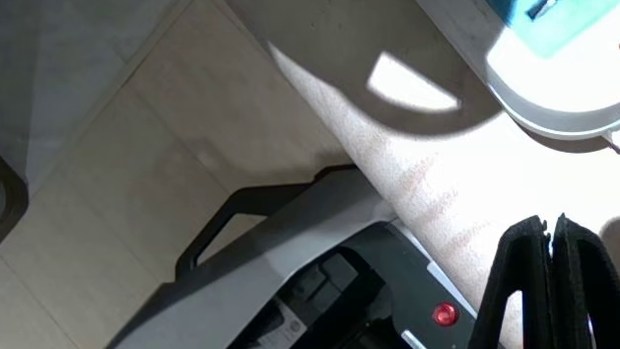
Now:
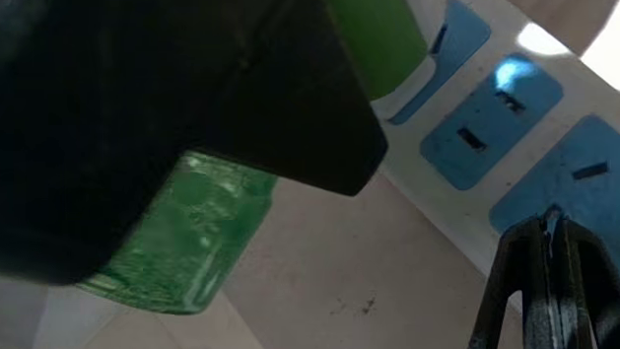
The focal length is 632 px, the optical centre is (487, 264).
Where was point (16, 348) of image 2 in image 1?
[14, 137]
